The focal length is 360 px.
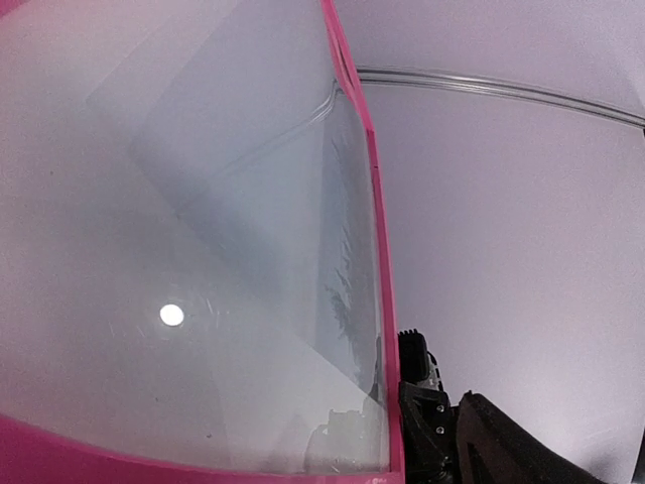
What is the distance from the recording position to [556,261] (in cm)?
65.9

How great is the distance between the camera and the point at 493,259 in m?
0.664

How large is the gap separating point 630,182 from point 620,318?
13.89 inches

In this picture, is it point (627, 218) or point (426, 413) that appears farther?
point (627, 218)

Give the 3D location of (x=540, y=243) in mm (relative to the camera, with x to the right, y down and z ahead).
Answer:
(465, 1, 665)

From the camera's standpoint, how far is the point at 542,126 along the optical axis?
0.698 metres

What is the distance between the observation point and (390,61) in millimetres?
648

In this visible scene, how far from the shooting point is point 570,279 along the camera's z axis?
2.142 ft

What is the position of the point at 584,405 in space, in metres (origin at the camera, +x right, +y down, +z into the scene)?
(0.608, 0.380, 0.613)

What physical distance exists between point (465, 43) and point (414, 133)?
216 millimetres

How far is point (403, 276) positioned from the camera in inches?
26.21

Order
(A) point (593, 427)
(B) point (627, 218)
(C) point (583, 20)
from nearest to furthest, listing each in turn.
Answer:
(C) point (583, 20)
(A) point (593, 427)
(B) point (627, 218)

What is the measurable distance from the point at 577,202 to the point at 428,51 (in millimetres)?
478

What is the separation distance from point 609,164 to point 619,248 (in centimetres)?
21.3

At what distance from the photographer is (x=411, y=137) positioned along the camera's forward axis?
69.9 cm

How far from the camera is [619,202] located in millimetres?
670

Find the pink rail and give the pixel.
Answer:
[383, 252]

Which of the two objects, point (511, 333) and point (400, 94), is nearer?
point (511, 333)
